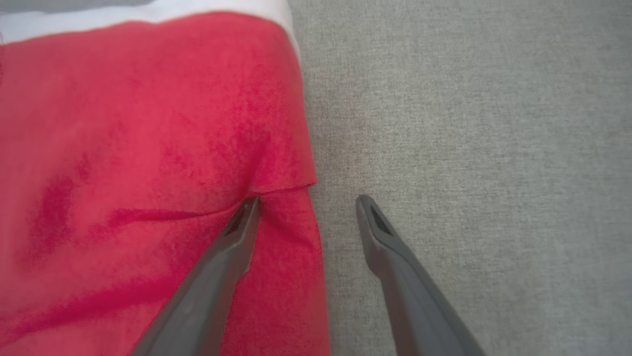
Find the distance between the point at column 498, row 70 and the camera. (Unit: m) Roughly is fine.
0.11 m
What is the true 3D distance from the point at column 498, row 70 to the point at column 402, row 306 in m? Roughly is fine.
0.12 m
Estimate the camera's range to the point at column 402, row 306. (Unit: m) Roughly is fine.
0.06 m
